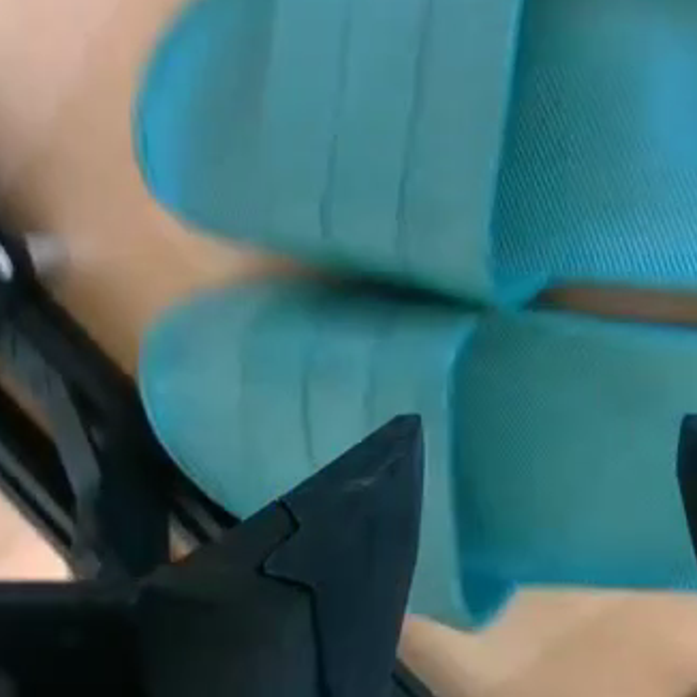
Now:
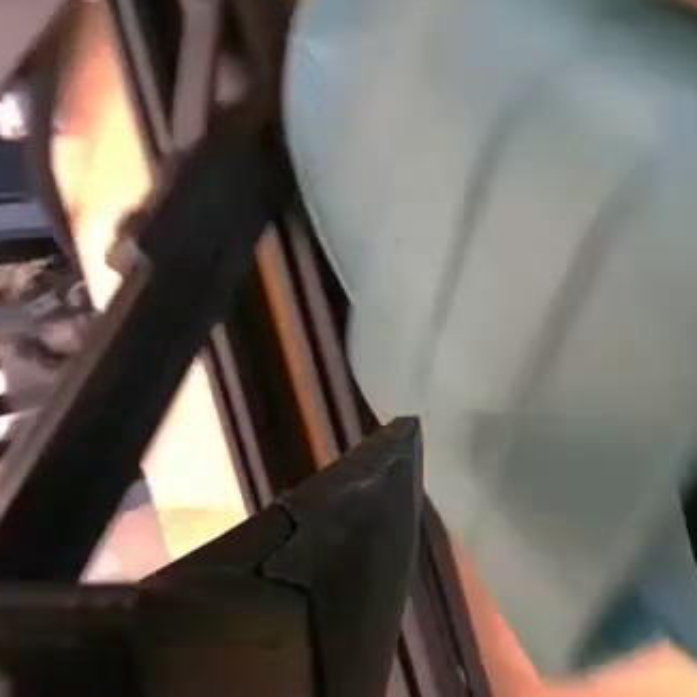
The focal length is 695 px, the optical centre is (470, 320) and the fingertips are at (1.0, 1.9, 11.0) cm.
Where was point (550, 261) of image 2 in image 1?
[356, 419]
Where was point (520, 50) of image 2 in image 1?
[289, 345]
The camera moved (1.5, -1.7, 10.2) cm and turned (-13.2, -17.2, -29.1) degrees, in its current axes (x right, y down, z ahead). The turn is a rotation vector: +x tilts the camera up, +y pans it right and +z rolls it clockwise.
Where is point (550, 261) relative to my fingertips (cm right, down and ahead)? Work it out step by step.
Same point in image 1: (356, 419)
Lens distortion: too large to triangulate
Estimated depth ≈ 10.1 cm
Right of the camera = (x - centre x) × depth / focal length = (550 - 470) × 10.1 / 695 = 1.2 cm
Down from the camera = (y - centre y) × depth / focal length = (261 - 320) × 10.1 / 695 = -0.9 cm
From the fingertips = (right, down, depth) - fingertips = (1.2, -0.9, 10.1) - (1.0, 1.9, 11.0) = (0.2, -2.8, -0.9) cm
Between the fingers? no
